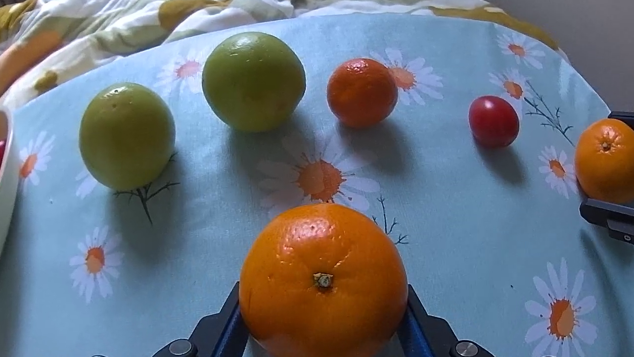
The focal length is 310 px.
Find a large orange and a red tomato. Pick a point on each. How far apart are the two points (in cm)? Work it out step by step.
Large orange: at (322, 280), depth ≈ 8.4 cm
Red tomato: at (493, 117), depth ≈ 14.8 cm
Gap across the image ≈ 12.0 cm
Depth gap = 14.8 − 8.4 = 6.4 cm
Total distance = √(gap across the image² + depth gap²) = √(12.0² + 6.4²) = 13.6 cm
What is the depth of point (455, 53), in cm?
20.5
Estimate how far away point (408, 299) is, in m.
0.102
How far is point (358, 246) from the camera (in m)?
0.090
